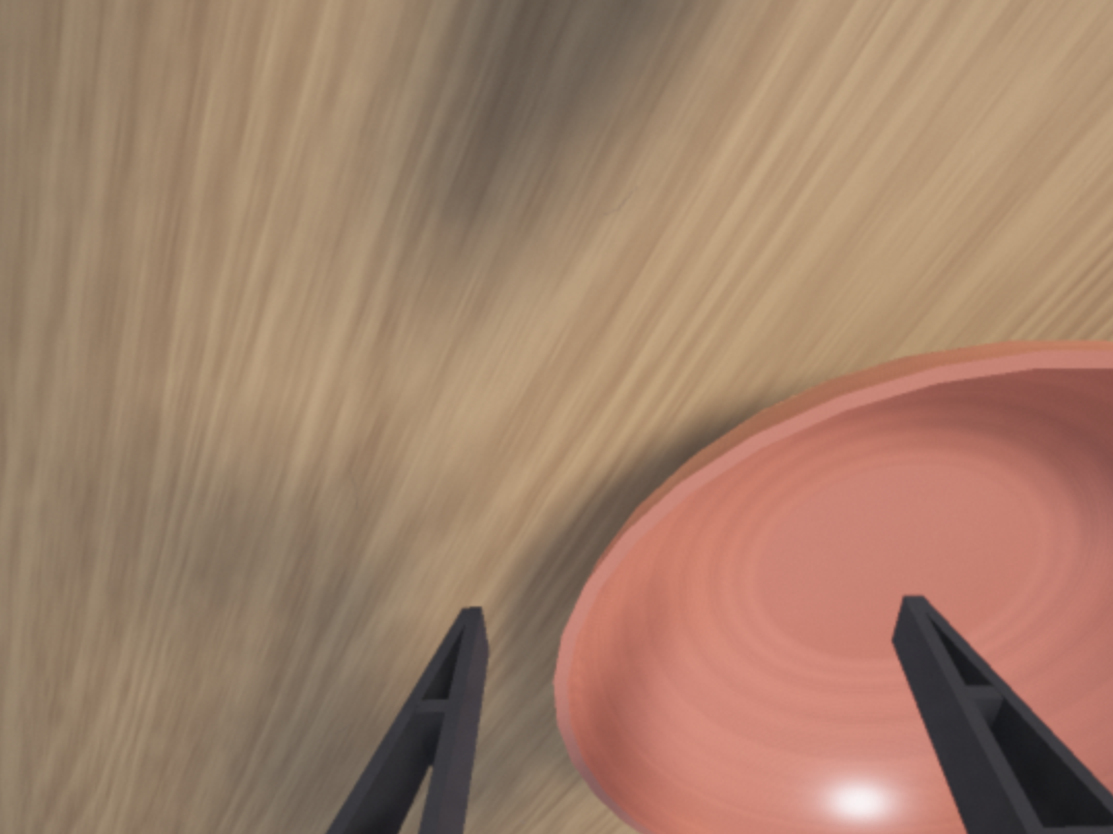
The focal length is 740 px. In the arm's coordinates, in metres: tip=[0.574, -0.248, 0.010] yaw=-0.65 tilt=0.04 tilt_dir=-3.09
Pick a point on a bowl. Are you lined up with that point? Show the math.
Bowl: pixel (973, 512)
Where the gripper would land: (666, 357)
Gap right in the image ≈ 0.079 m
Gap up in the image ≈ -0.043 m
Image right, in the arm's axes = (cos(yaw), sin(yaw)) = (cos(-0.65), sin(-0.65)) = (0.796, -0.605)
Image up, in the arm's axes = (-sin(yaw), cos(yaw)) = (0.605, 0.796)
Move = gap right × image right + gap up × image up = 0.079 × (0.796, -0.605) + (-0.043) × (0.605, 0.796) = (0.037, -0.082) m
Target = tip + move = (0.574, -0.248) + (0.037, -0.082) = (0.611, -0.330) m
Distance to move = √(0.037² + (-0.082)²) = 0.090 m
Lined up (within 0.02 m)? 0.090 ≥ 0.02, so no
